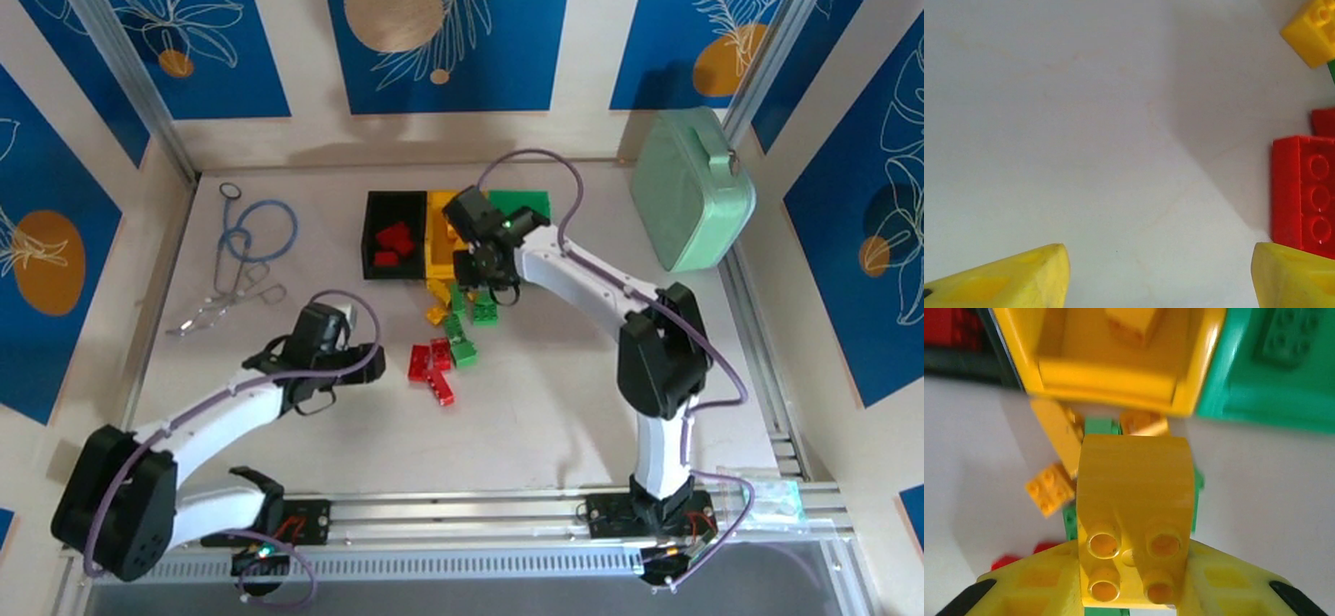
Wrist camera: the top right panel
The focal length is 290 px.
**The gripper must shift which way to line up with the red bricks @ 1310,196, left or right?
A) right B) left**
A

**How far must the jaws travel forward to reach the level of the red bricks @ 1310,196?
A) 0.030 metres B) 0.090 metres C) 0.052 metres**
C

